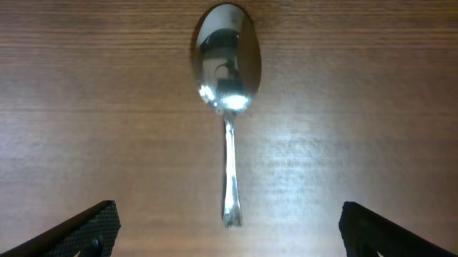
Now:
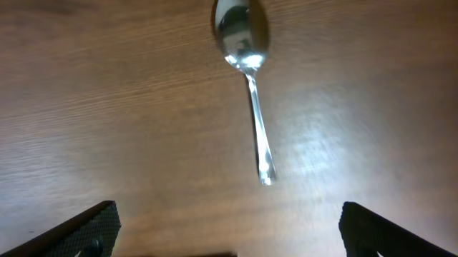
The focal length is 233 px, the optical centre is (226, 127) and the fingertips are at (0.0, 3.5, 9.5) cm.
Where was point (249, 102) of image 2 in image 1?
[223, 144]
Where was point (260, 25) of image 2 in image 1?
[252, 60]
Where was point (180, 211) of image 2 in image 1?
[129, 241]
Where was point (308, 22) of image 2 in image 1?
[308, 69]
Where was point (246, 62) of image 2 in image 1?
[227, 102]
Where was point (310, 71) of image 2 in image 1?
[299, 123]
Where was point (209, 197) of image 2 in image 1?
[163, 232]
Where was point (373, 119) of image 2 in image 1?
[356, 182]
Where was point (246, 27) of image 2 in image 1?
[234, 55]
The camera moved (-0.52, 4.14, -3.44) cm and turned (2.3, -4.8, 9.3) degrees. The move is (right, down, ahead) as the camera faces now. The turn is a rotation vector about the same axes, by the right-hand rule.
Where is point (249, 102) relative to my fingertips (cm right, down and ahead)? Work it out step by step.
Match in image 1: (223, 144)
Lens distortion: small
Corrected for the turn = (223, 144) rotated by (-2.3, 4.8, -9.3) degrees = (246, 152)
Parallax in y = 152 - 102 = 50 px
Pixels from centre = 152 - 127 = 25 px
Depth = (focal length · move down - pixels from centre · move ahead) / parallax = (233 · 4.14 - 25 · (-3.44)) / 50 = (964.62 - (-86)) / 50 = 1050.62 / 50 = 21.0 cm
Right of the camera = (x - centre x) · depth / focal length = (249 - 226) · 21.0 / 233 = 2.1 cm
Down from the camera = (y - centre y) · depth / focal length = (102 - 127) · 21.0 / 233 = -2.3 cm
Offset = (right, down, depth) - fingertips = (2.1, -2.3, 21.0) - (0.0, 3.5, 9.5) = (2.1, -5.8, 11.5) cm
Would closing now pinch that exact spot? no
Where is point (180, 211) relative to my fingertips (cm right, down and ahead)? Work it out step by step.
Match in image 1: (129, 241)
Lens distortion: small
Corrected for the turn = (129, 241) rotated by (-2.3, 4.8, -9.3) degrees = (169, 262)
Parallax in y = 262 - 211 = 51 px
Pixels from centre = 262 - 127 = 135 px
Depth = (focal length · move down - pixels from centre · move ahead) / parallax = (233 · 4.14 - 135 · (-3.44)) / 51 = (964.62 - (-464.4)) / 51 = 1429.02 / 51 = 28.0 cm
Right of the camera = (x - centre x) · depth / focal length = (180 - 226) · 28.0 / 233 = -5.5 cm
Down from the camera = (y - centre y) · depth / focal length = (211 - 127) · 28.0 / 233 = 10.1 cm
Offset = (right, down, depth) - fingertips = (-5.5, 10.1, 28.0) - (0.0, 3.5, 9.5) = (-5.5, 6.6, 18.5) cm
Would closing now pinch that exact spot? no
